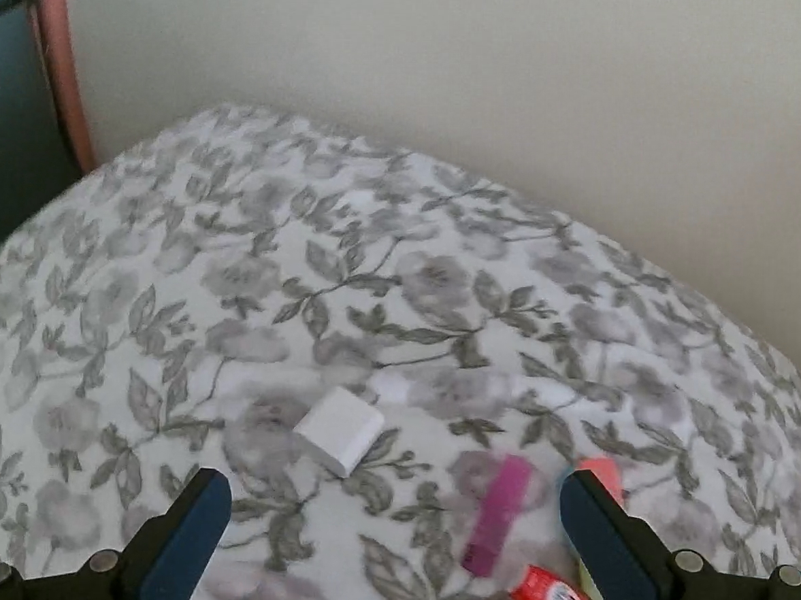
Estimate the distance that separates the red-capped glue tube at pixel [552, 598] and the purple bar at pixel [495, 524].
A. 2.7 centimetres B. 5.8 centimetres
B.
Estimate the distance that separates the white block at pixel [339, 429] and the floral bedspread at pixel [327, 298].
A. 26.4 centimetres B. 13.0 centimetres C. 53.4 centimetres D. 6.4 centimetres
B.
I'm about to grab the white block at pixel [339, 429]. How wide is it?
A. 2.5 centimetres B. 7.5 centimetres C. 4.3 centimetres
C.
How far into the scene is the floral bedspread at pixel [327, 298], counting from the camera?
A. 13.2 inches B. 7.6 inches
A.
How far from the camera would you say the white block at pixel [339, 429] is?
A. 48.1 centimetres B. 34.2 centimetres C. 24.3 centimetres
C.
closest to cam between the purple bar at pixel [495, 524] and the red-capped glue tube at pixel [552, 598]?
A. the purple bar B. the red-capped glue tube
B.
